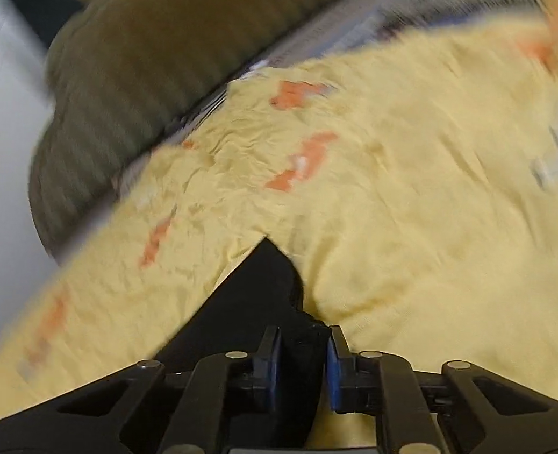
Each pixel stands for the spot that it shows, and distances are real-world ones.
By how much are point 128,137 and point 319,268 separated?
4.203 feet

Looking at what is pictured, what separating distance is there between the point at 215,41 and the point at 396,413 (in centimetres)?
145.1

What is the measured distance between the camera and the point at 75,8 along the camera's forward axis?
3.931ft

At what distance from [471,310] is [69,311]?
0.52 m

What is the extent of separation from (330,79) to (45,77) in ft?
3.96

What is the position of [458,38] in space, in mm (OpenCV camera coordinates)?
(172, -186, 336)

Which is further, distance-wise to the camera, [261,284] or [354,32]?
[354,32]

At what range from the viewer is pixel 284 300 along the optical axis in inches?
7.84

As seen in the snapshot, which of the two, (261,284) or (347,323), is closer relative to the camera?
(347,323)

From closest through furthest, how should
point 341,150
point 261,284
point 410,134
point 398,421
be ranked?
point 398,421
point 261,284
point 410,134
point 341,150

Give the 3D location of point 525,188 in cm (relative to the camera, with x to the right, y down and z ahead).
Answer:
(10.9, -1.8, 15.5)

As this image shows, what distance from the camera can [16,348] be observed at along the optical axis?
0.60 meters

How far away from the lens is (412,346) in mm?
141

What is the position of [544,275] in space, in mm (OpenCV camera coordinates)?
(92, 16, 118)

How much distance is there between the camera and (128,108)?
1.29 meters

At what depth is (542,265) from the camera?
0.12 meters

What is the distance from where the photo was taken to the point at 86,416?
0.200 ft

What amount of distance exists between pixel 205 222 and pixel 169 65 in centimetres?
112.6

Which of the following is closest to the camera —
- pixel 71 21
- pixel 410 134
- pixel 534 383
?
pixel 534 383

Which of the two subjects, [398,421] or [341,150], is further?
[341,150]

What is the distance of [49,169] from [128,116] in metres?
0.34

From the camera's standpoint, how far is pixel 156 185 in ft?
2.15

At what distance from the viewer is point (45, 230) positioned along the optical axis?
1311 millimetres
